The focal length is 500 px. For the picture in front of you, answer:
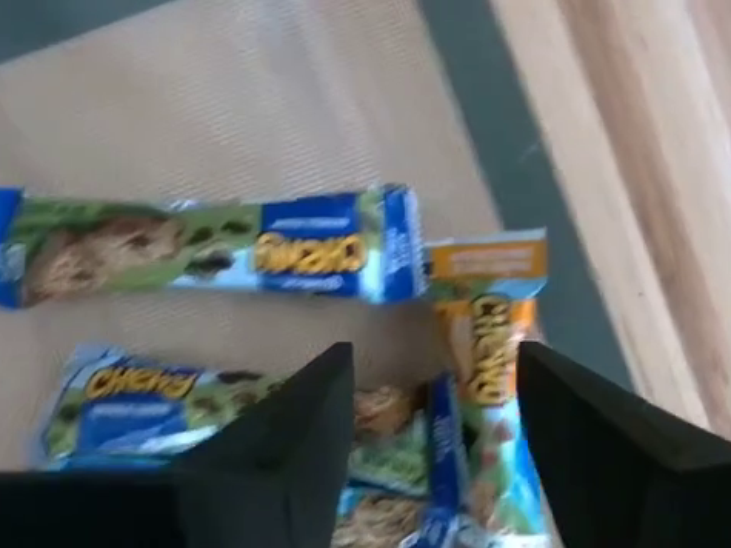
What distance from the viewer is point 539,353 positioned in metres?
0.095

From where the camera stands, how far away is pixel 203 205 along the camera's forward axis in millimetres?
162

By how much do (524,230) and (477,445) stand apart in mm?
75

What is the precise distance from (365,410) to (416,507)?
3.3 centimetres

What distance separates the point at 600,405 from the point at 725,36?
6.98 inches

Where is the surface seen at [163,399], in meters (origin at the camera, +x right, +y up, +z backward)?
(-0.059, -0.036, -0.147)

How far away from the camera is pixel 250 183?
0.565 feet

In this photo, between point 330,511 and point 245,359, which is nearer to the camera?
point 330,511

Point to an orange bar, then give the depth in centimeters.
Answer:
[487, 330], 14.8 centimeters

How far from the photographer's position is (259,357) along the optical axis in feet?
0.569

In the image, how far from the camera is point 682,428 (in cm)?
6.4

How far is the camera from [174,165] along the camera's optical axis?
0.172 meters

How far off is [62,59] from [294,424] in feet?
0.542

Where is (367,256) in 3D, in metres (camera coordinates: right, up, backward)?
(0.001, 0.006, -0.156)

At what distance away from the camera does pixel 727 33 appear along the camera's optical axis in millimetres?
175

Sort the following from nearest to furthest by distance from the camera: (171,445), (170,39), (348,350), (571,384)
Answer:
1. (571,384)
2. (348,350)
3. (171,445)
4. (170,39)

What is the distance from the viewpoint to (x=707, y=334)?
0.176m

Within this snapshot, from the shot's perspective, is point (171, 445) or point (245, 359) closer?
point (171, 445)
